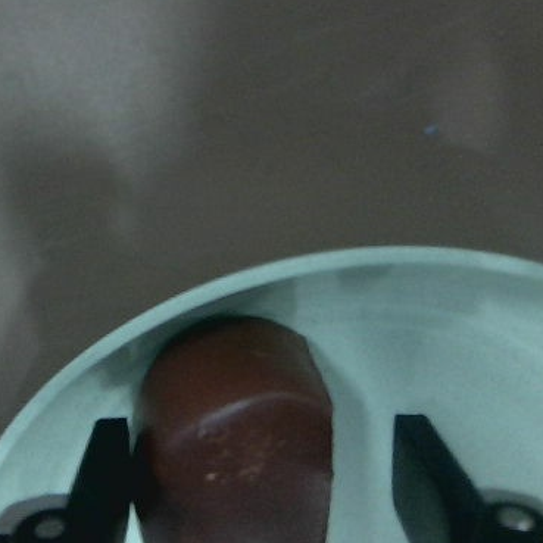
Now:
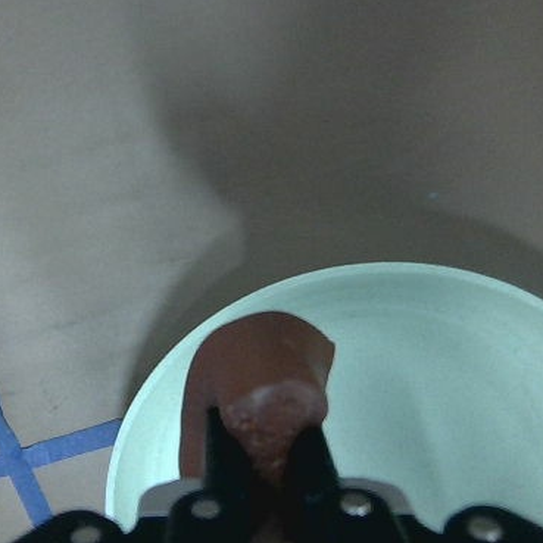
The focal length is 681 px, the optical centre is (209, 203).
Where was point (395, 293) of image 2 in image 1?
[376, 287]
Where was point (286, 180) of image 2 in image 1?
[195, 119]
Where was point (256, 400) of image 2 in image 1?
moved
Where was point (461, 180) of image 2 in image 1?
[475, 103]
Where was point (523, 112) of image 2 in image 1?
out of view
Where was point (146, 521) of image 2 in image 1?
on the gripper
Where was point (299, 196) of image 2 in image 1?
[218, 144]
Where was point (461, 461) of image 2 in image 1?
hidden
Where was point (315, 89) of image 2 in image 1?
out of view
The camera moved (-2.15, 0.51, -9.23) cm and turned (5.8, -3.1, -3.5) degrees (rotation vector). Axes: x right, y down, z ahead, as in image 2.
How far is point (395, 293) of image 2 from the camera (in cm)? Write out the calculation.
Same point in image 1: (376, 287)
Lens distortion: small
Without the rotation = (376, 287) rotated by (-5.8, 3.1, 3.5) degrees = (411, 372)
Shift in y = 372 - 293 = 79 px
Pixels from centre = 372 - 203 = 169 px
Depth = (focal length * move down - pixels from centre * move ahead) / shift = (681 * 0.51 - 169 * (-9.23)) / 79 = (347.31 - (-1559.87)) / 79 = 1907.18 / 79 = 24.1 cm
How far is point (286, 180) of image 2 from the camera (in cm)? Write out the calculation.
Same point in image 1: (195, 119)
Lens distortion: small
Without the rotation = (195, 119) rotated by (-5.8, 3.1, 3.5) degrees = (235, 189)
Shift in x = 235 - 286 = -51 px
Pixels from centre = 235 - 209 = 26 px
Depth = (focal length * move right - pixels from centre * move ahead) / shift = (681 * (-2.15) - 26 * (-9.23)) / (-51) = (-1464.15 - (-239.98)) / (-51) = -1224.17 / (-51) = 24.0 cm
